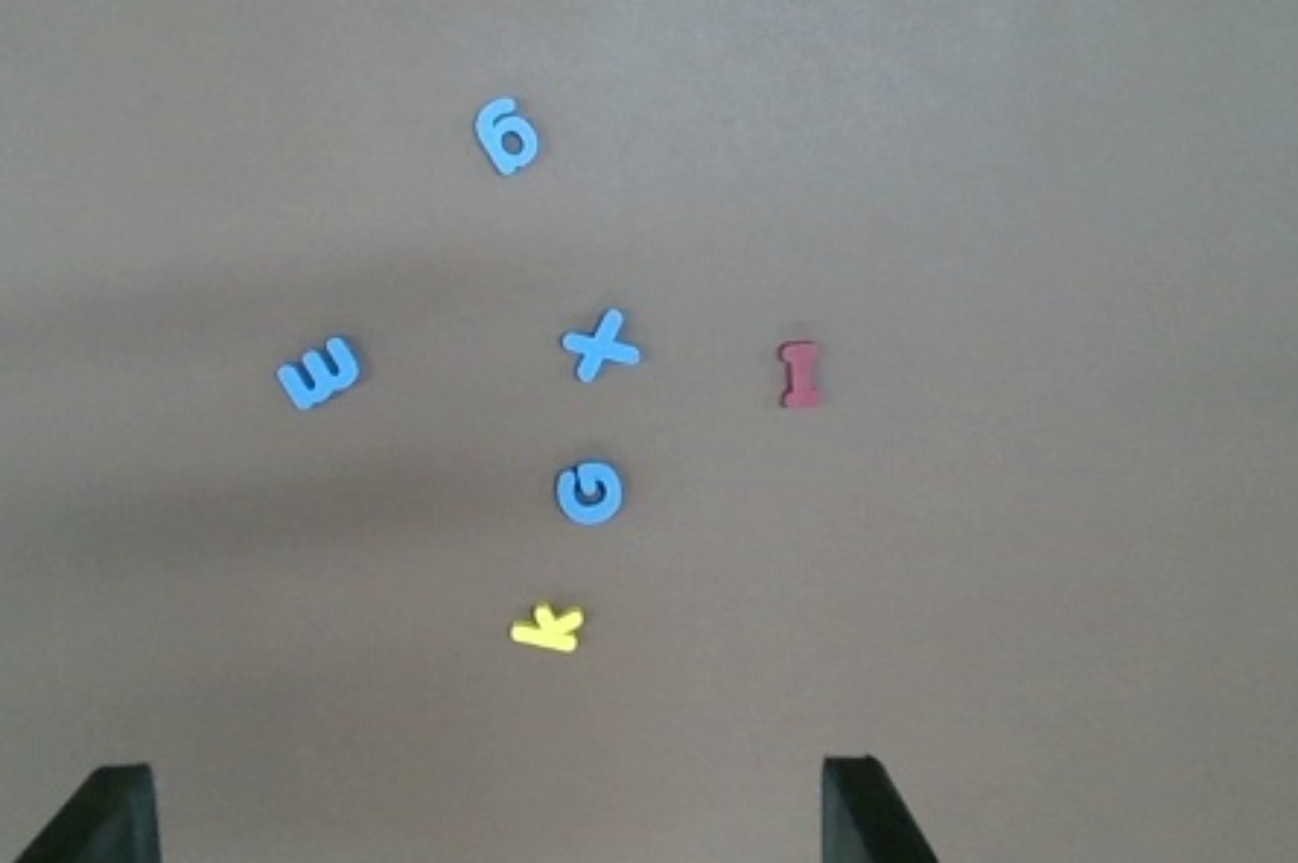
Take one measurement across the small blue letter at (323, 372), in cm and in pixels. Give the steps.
Actual size ≈ 3.6 cm
Opposite edges: (288, 390), (353, 357)
Size in the image = √((353 − 288)² + (390 − 357)²) = 73 px
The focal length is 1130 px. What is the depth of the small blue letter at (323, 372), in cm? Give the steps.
Distance = focal length × actual size ÷ size in the image = 1130 × 3.6 ÷ 73 = 55.7 cm
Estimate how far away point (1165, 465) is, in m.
0.563
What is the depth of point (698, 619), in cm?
57.7
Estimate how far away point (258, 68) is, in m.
0.525
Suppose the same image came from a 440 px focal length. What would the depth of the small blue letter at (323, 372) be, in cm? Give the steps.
Distance = focal length × actual size ÷ size in the image = 440 × 3.6 ÷ 73 = 21.7 cm
